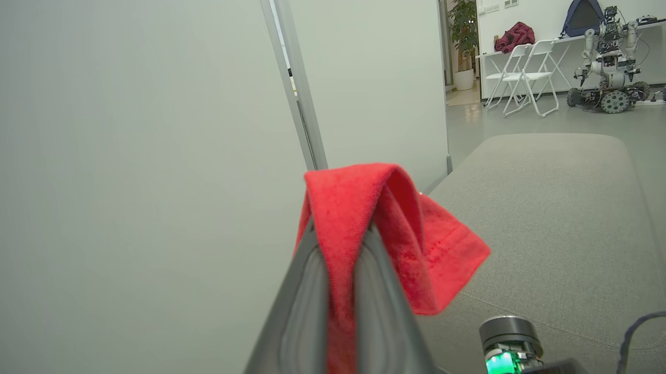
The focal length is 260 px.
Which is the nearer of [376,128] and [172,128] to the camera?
[172,128]

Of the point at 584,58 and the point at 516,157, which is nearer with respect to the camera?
the point at 516,157

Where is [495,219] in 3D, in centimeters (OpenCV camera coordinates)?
(40.9, 10.3, 63.5)

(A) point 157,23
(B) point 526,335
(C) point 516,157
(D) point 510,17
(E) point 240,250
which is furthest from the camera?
(D) point 510,17

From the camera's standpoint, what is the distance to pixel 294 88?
28.99 inches

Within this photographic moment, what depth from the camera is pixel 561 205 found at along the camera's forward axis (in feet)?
2.036

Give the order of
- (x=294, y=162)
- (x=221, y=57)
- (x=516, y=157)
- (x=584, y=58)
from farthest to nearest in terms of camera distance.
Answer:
1. (x=584, y=58)
2. (x=516, y=157)
3. (x=294, y=162)
4. (x=221, y=57)

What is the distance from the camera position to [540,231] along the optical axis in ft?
1.823

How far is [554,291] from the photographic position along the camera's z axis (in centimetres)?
43.2

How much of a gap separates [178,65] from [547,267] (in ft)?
2.744

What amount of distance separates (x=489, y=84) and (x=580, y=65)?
106.2 cm

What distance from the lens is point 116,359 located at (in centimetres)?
47.6

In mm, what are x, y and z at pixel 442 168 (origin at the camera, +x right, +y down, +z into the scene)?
(647, -65, 1507)

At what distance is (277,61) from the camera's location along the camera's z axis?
679 mm

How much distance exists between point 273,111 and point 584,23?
3.892 meters

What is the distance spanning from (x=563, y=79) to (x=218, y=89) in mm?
4066

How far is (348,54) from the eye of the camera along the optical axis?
0.872 metres

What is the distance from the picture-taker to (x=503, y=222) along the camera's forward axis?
61.9 cm

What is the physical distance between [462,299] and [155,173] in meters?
0.663

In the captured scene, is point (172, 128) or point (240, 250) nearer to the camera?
point (172, 128)

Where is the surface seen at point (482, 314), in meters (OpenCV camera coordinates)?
(0.279, 0.254, 0.466)

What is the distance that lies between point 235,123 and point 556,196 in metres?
0.856

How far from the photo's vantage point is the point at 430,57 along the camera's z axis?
1.282m
